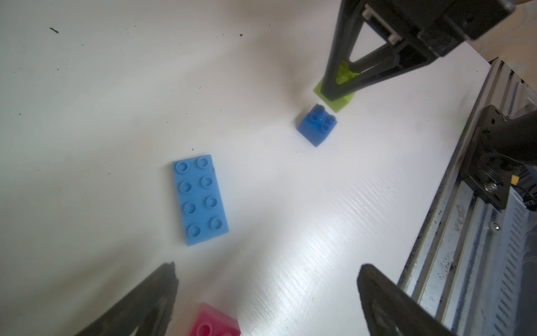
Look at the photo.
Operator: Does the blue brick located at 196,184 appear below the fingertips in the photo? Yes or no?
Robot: no
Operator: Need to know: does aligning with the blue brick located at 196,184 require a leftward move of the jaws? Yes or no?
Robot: yes
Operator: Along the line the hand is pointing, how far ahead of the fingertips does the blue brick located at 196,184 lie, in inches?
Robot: 3 in
